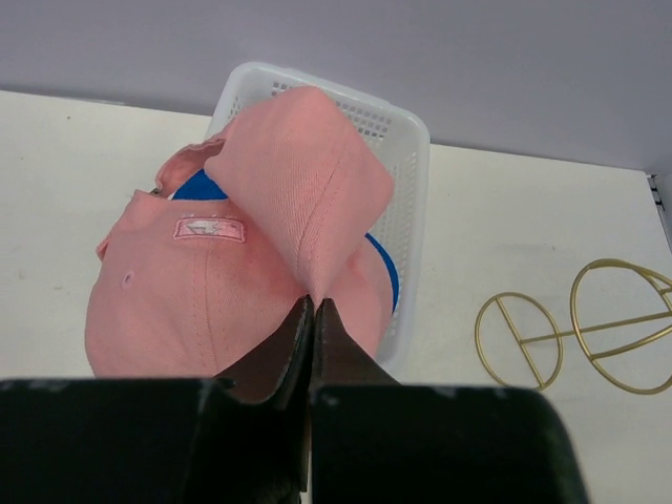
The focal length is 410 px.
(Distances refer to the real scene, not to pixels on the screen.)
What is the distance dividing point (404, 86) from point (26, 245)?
50.7 cm

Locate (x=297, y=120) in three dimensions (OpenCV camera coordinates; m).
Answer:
(-0.013, -0.048, 0.145)

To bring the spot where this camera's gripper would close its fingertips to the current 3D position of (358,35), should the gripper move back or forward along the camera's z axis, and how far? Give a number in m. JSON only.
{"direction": "forward", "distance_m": 0.318}

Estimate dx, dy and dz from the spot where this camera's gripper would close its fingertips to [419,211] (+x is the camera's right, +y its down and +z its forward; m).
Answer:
(0.109, -0.072, 0.352)

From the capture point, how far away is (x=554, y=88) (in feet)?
1.850

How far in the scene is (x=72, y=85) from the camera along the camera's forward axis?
0.532 meters

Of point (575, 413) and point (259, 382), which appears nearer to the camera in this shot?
point (259, 382)

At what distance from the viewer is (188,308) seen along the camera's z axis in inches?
6.30

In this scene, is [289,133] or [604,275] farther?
[604,275]

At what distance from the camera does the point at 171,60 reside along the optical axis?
19.52 inches

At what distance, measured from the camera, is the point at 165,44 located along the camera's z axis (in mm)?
473

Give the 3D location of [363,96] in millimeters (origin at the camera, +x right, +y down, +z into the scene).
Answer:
(39, -208, 533)

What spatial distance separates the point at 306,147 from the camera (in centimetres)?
14.0

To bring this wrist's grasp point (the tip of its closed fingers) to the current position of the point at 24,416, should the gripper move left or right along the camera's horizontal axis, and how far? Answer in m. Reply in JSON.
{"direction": "left", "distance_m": 0.019}

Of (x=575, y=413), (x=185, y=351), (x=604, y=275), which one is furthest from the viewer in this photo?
(x=604, y=275)

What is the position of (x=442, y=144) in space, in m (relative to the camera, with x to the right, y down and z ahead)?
(0.180, -0.186, 0.682)

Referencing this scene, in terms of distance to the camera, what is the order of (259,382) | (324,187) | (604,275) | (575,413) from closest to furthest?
(259,382)
(324,187)
(575,413)
(604,275)

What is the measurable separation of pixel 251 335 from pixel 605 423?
64.3 cm

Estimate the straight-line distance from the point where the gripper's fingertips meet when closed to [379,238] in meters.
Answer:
0.417

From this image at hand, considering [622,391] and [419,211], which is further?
[622,391]

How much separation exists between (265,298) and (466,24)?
0.444 meters

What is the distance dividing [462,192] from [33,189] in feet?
1.948

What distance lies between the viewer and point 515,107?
601mm

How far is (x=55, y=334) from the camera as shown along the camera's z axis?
1.486 feet

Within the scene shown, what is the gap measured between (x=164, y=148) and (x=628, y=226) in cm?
78.4

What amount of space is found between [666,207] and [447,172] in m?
0.494

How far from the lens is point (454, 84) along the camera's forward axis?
55.1cm
